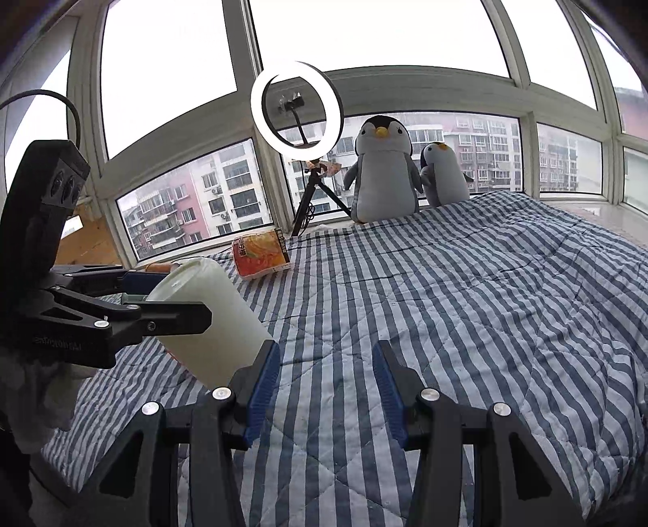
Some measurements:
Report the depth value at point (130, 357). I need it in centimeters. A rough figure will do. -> 31 centimeters
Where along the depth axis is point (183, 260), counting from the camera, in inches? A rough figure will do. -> 29 inches
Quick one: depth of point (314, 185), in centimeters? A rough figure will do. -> 59 centimeters
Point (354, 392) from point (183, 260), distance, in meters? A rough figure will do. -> 0.74 meters
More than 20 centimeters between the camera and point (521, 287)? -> Yes
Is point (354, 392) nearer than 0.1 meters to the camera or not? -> No
